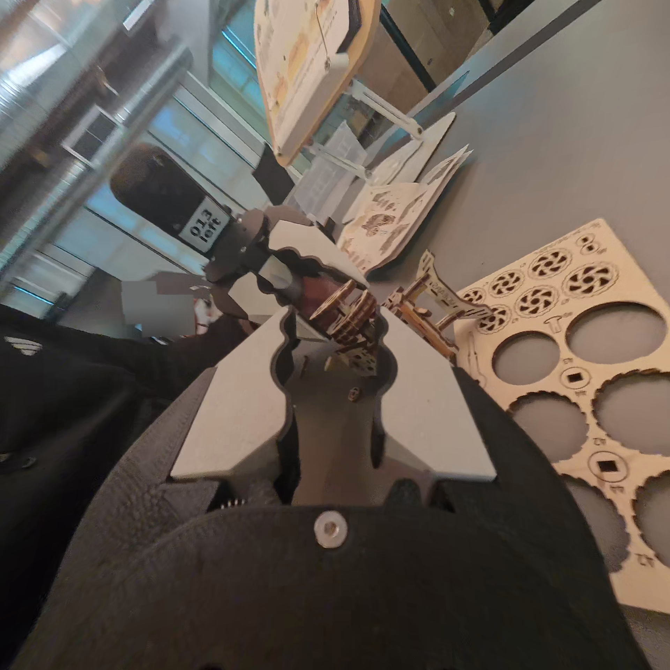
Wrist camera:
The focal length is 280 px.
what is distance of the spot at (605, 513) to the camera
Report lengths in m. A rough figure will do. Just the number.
0.10
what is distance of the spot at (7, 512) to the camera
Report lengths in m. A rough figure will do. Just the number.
0.17
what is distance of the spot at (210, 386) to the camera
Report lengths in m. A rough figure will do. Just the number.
0.08
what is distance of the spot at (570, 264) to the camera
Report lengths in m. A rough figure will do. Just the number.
0.15
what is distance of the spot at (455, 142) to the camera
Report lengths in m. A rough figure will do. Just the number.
0.37
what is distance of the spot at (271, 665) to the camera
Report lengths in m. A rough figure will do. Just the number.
0.04
